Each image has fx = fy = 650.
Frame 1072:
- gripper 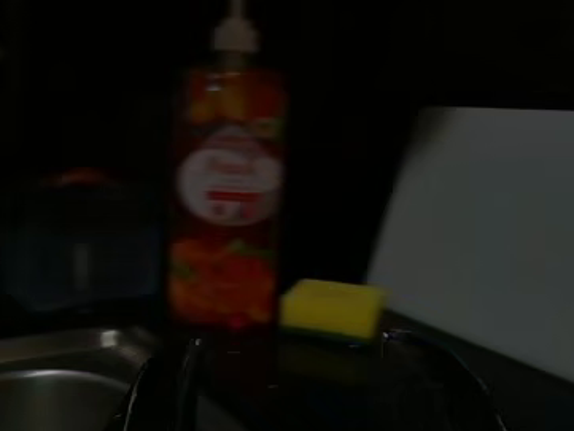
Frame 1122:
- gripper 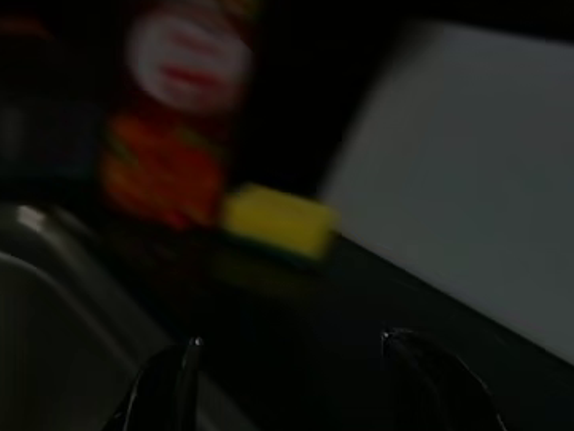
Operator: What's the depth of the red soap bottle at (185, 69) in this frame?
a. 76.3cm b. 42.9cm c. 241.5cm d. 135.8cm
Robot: b. 42.9cm
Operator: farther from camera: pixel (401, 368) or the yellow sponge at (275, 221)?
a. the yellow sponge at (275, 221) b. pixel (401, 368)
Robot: a. the yellow sponge at (275, 221)
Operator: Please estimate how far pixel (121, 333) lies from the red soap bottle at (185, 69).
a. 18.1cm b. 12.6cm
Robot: a. 18.1cm
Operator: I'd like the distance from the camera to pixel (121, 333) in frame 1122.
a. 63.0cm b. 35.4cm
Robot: b. 35.4cm
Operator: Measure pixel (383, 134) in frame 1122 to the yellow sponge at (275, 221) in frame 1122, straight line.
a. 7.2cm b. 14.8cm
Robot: b. 14.8cm
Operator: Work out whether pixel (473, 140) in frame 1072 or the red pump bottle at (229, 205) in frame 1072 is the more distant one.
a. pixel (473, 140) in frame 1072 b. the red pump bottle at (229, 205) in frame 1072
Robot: a. pixel (473, 140) in frame 1072
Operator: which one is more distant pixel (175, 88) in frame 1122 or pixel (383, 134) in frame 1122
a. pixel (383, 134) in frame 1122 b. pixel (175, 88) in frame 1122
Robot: a. pixel (383, 134) in frame 1122
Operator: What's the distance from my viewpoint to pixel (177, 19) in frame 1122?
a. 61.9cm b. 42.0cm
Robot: b. 42.0cm
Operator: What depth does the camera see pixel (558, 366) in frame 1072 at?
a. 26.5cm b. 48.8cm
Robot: b. 48.8cm
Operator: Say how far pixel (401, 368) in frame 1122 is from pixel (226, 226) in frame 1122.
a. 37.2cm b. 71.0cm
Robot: a. 37.2cm
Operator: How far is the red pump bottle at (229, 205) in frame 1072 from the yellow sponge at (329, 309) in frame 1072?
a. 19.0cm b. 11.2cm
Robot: b. 11.2cm
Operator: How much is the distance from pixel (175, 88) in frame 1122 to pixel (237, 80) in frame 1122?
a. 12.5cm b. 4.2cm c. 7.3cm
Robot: b. 4.2cm
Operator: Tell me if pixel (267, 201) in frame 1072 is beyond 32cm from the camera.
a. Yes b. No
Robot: a. Yes
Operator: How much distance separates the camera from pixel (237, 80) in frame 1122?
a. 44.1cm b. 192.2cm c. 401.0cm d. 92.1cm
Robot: a. 44.1cm
